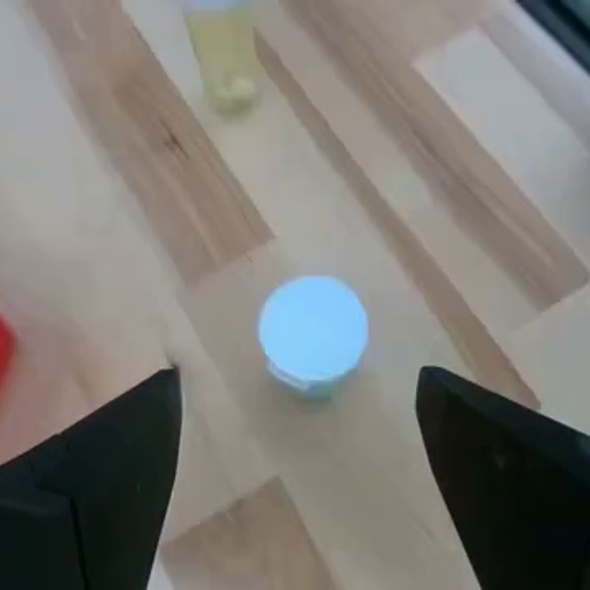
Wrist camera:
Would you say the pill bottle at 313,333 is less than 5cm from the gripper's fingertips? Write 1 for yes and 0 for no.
1
